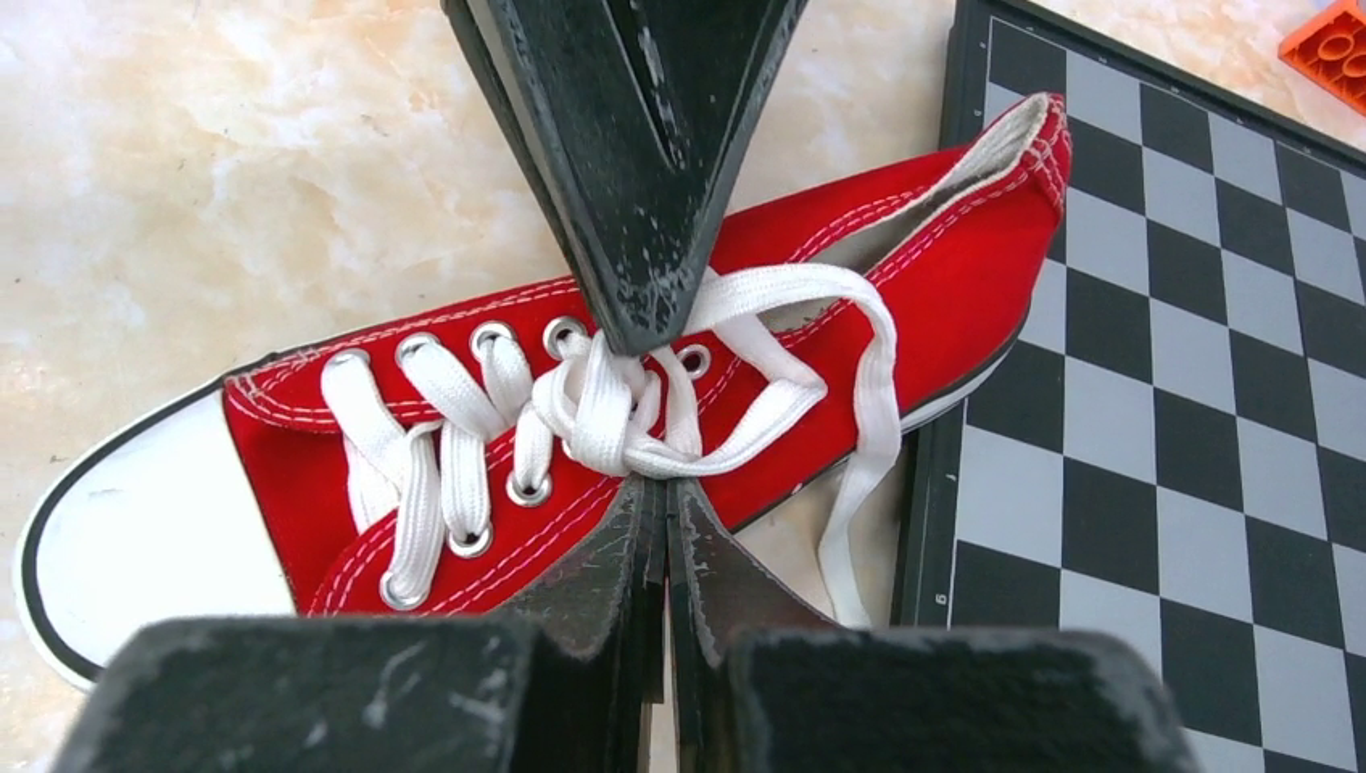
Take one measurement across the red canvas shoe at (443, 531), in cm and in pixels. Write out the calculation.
Physical size ≈ 22.3 cm
Endpoints: (55, 665), (1013, 337)
Apparent size = √((1013 - 55)² + (665 - 337)²) = 1013 px
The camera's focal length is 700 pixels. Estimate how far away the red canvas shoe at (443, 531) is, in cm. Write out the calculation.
Depth = focal length · physical size / apparent size = 700 · 22.3 / 1013 = 15.4 cm
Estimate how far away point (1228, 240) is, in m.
0.271
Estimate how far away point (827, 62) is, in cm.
27.5
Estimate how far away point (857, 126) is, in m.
0.268
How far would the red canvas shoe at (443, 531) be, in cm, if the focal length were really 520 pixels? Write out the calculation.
Depth = focal length · physical size / apparent size = 520 · 22.3 / 1013 = 11.4 cm
